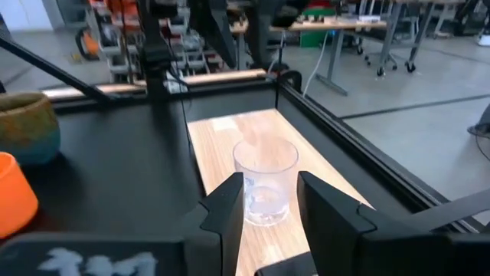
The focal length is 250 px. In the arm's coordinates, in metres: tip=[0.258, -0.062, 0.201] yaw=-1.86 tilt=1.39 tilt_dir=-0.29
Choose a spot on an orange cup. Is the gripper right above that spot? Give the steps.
Orange cup: at (19, 203)
Spot straight below the gripper: below the image
Error right in the image ≈ -0.313 m
Error up in the image ≈ 0.148 m
Image right, in the arm's axes = (cos(yaw), sin(yaw)) = (cos(-1.86), sin(-1.86)) = (-0.285, -0.958)
Image up, in the arm's axes = (-sin(yaw), cos(yaw)) = (0.958, -0.285)
Move = error right × image right + error up × image up = -0.313 × (-0.285, -0.958) + 0.148 × (0.958, -0.285) = (0.231, 0.258) m
Goal = tip + move = (0.258, -0.062) + (0.231, 0.258) = (0.489, 0.196) m
Distance to move = √(0.231² + 0.258²) = 0.346 m
Lined up (within 0.02 m)? 0.346 ≥ 0.02, so no
